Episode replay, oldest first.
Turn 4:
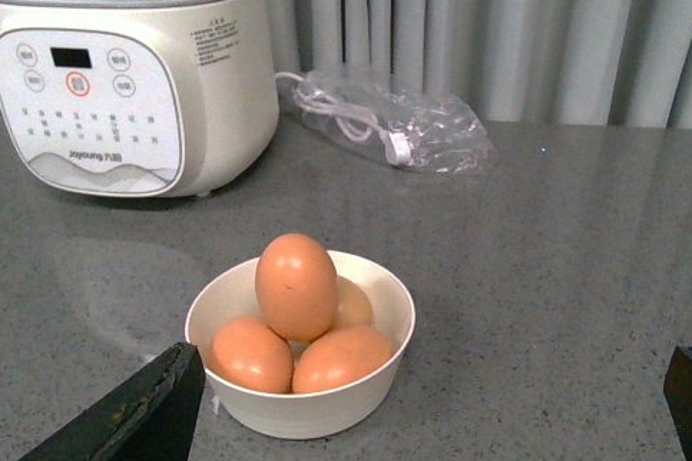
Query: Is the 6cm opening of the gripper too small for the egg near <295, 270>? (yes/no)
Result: no
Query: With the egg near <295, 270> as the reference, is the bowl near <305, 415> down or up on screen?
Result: down
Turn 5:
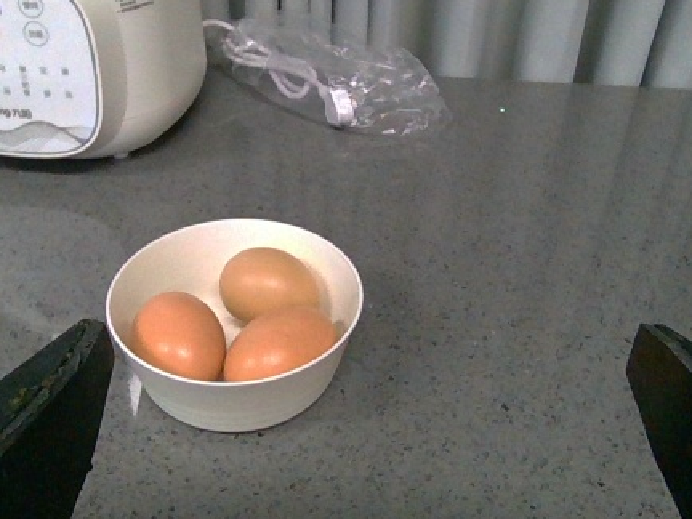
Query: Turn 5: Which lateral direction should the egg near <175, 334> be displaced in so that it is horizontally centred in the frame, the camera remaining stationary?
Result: right
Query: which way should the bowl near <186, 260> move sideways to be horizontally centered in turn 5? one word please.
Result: right
